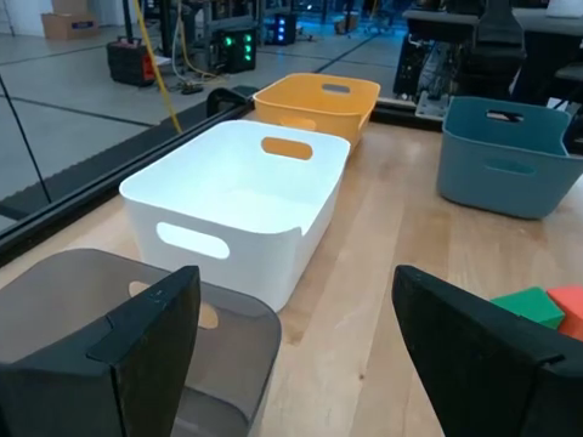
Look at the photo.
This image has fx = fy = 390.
Need depth of the point at 4,169 from the camera. Give it in centimetres.
I'd say 219.4 centimetres.

depth check: the point at 96,52 vs the point at 520,189, which is farther
The point at 96,52, it's more distant.

Let me know the depth of the point at 108,345. Give it in centimetres.
I'd say 6.2 centimetres.

Depth-wise, which is further back, the point at 175,365 or the point at 247,316?
The point at 247,316 sits farther back.

Checking: how far is the point at 72,80 from my camera right now? Give it in centimetres.
About 392.8 centimetres.

